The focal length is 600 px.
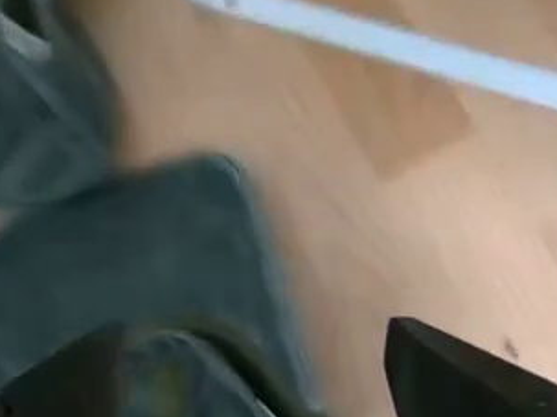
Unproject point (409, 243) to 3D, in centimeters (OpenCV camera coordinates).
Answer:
(5.8, 1.6, 28.2)

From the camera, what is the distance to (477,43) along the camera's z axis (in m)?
0.28

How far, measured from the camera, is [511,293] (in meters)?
0.27

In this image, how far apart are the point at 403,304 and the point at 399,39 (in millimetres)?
122

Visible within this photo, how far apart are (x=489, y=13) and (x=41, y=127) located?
0.716ft

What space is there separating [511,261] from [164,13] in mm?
206

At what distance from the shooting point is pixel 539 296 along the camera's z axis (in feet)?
0.89

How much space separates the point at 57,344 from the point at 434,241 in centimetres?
18.5

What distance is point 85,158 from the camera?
286 mm

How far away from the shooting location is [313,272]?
0.29m

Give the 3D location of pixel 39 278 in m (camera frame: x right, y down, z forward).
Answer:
(-0.119, 0.035, 0.282)

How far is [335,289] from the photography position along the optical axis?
28.5 cm

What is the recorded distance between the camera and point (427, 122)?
0.935 feet

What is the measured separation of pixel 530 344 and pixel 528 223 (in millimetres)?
53

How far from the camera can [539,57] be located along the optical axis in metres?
0.28

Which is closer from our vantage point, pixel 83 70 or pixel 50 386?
pixel 50 386

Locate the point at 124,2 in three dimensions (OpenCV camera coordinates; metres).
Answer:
(-0.082, -0.109, 0.312)

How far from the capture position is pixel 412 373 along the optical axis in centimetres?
9.7

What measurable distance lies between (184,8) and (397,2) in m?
0.10

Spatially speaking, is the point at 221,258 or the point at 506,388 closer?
the point at 506,388
